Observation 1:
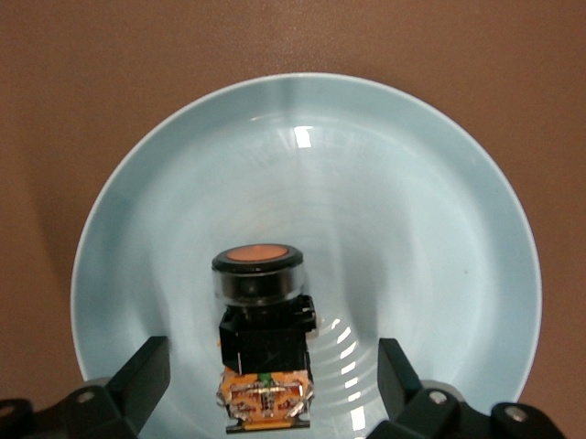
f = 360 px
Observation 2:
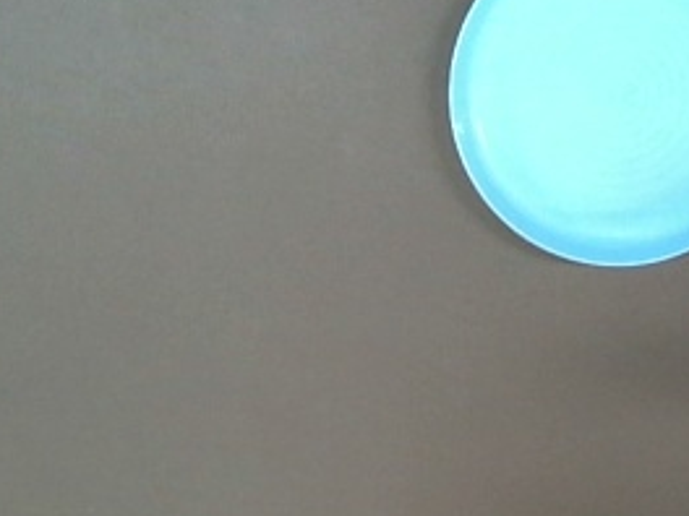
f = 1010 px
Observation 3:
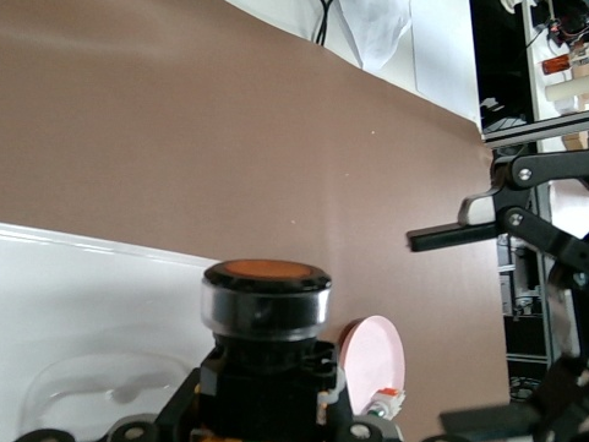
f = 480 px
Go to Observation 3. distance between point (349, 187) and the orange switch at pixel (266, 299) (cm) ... 69
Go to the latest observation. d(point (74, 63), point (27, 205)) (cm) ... 15
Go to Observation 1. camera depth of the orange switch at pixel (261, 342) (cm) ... 13
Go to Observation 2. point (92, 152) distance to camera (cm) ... 61
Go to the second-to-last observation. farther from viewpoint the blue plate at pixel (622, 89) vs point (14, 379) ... point (14, 379)
